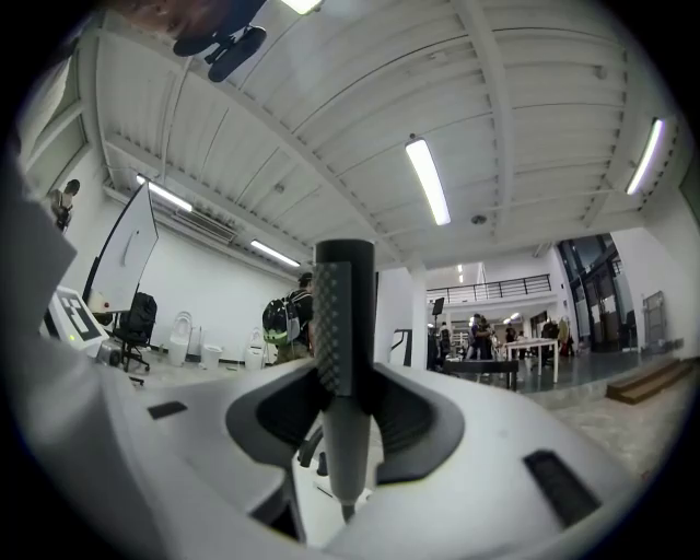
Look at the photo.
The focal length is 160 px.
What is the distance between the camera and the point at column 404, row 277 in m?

Around 4.65 meters

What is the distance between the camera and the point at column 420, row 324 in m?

Around 2.63 meters

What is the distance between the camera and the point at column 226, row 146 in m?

Around 1.41 meters

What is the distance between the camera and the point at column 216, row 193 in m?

Around 2.12 meters

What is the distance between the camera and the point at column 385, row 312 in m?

Around 3.58 meters

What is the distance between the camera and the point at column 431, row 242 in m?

Around 2.89 meters

